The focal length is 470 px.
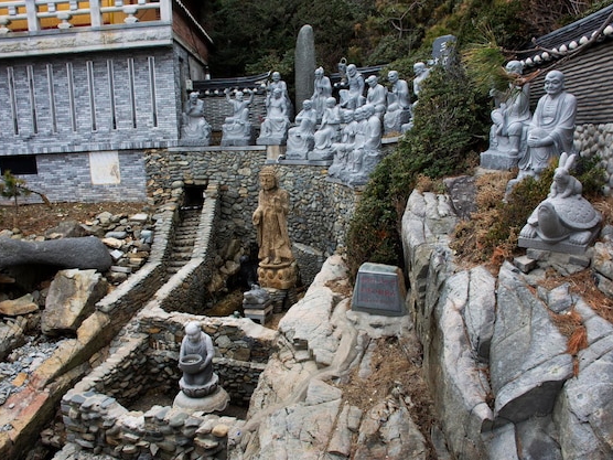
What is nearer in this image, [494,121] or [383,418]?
[383,418]

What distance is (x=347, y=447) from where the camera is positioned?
479 cm

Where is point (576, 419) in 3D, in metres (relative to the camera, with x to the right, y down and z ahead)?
(1.82, 1.28, 3.14)

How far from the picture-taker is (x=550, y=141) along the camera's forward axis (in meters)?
5.75

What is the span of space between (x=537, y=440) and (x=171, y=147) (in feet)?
50.2

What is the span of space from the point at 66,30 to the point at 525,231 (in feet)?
54.6

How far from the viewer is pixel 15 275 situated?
1155 centimetres

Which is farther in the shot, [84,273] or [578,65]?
[84,273]

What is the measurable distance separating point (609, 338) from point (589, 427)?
0.74 metres

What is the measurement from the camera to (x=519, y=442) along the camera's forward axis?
3481mm

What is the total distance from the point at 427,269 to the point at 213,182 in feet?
38.2

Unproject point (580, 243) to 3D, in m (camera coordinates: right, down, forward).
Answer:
(2.56, 0.12, 4.35)

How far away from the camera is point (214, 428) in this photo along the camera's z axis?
6.96 m

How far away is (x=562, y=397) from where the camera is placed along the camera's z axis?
333 centimetres

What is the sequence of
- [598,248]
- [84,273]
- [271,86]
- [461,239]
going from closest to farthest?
[598,248] → [461,239] → [84,273] → [271,86]

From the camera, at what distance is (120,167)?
16.7 metres

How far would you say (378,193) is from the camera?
876cm

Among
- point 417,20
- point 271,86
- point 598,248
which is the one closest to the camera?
point 598,248

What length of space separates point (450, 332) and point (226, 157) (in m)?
12.9

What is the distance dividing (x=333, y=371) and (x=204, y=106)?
15076mm

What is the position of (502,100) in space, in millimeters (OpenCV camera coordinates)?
(3360, -2216, 7992)

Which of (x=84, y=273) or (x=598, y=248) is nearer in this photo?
(x=598, y=248)

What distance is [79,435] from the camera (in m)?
7.97
